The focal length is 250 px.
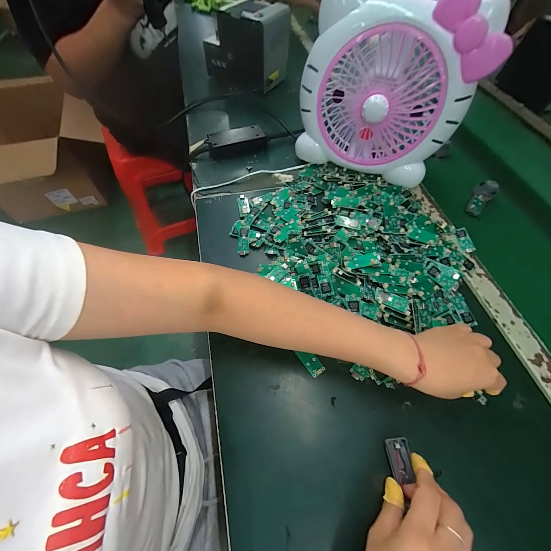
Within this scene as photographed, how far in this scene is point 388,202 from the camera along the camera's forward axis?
0.417 m

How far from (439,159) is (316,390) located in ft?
1.854

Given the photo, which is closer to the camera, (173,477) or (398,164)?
(173,477)

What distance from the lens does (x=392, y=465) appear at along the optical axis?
269 mm

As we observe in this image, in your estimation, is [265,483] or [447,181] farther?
[447,181]

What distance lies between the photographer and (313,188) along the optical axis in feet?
1.578

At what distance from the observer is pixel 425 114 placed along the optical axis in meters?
0.384

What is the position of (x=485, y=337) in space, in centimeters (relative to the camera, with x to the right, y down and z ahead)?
(23.3, 6.9, 28.1)

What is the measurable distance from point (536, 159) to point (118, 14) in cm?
93.7

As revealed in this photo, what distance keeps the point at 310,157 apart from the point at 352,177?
0.093 meters

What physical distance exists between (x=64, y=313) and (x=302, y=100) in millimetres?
458

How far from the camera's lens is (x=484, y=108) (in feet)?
2.178

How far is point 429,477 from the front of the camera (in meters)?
0.233

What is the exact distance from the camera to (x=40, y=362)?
163mm

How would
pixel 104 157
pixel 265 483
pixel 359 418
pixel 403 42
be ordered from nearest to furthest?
1. pixel 265 483
2. pixel 359 418
3. pixel 403 42
4. pixel 104 157

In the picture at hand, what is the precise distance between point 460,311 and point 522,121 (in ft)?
2.095

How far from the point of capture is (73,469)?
0.484ft

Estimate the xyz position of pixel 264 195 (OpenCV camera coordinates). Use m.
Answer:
(-0.021, -0.147, 0.469)

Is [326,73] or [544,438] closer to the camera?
[544,438]

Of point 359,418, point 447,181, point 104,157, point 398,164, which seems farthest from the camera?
point 104,157

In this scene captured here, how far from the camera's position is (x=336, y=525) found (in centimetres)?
24.8

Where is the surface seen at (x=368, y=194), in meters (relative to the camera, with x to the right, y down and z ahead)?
(0.171, -0.148, 0.466)

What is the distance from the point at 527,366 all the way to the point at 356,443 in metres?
0.253
